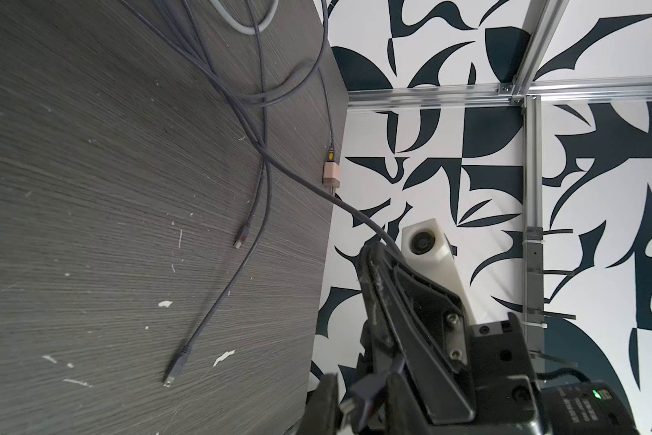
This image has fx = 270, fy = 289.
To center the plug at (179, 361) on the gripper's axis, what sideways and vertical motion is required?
17.6 centimetres to the left, 13.8 centimetres down
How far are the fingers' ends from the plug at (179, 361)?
about 25.8 centimetres
